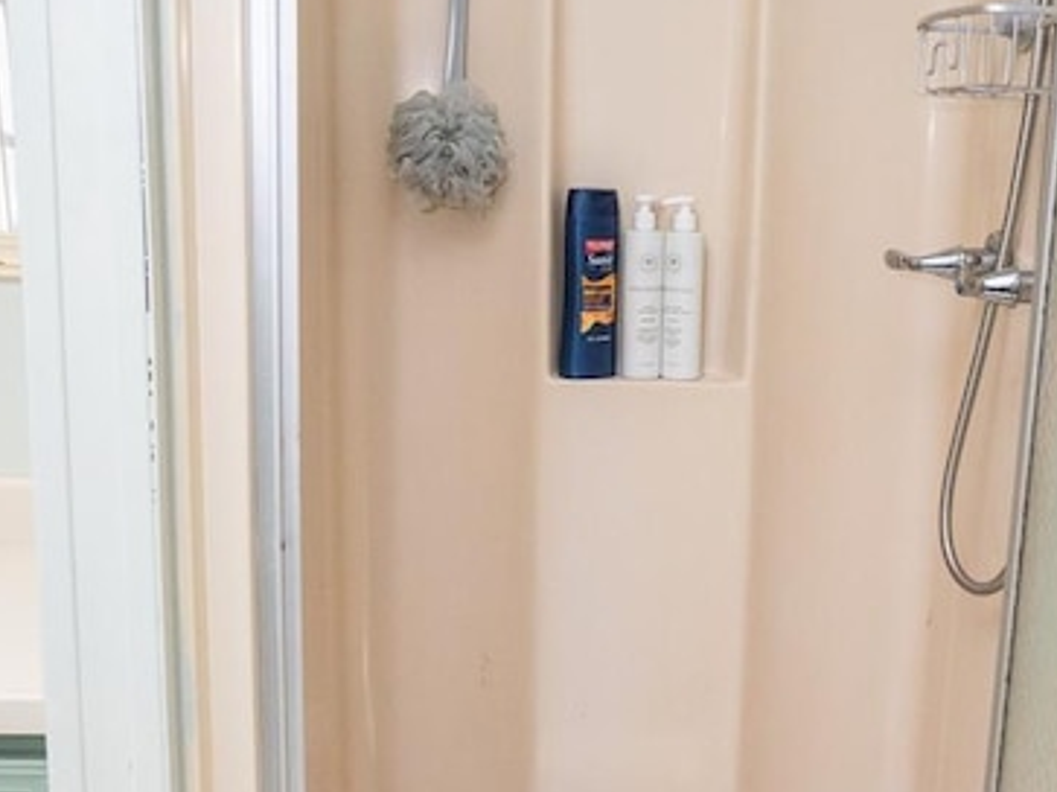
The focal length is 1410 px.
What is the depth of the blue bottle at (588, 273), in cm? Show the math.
Edges: (593, 188), (586, 382)
Physical size ≈ 24.5 cm
Apparent size = sqrt((593 - 586)^2 + (382 - 188)^2) = 194 px
Depth = focal length * physical size / apparent size = 1410 * 24.5 / 194 = 178.1 cm
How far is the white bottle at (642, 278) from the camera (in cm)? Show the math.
Edges: (644, 197), (640, 382)
Physical size ≈ 23.6 cm
Apparent size = sqrt((644 - 640)^2 + (382 - 197)^2) = 185 px
Depth = focal length * physical size / apparent size = 1410 * 23.6 / 185 = 179.9 cm
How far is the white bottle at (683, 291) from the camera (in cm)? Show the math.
Edges: (685, 198), (681, 384)
Physical size ≈ 23.8 cm
Apparent size = sqrt((685 - 681)^2 + (384 - 198)^2) = 186 px
Depth = focal length * physical size / apparent size = 1410 * 23.8 / 186 = 180.4 cm
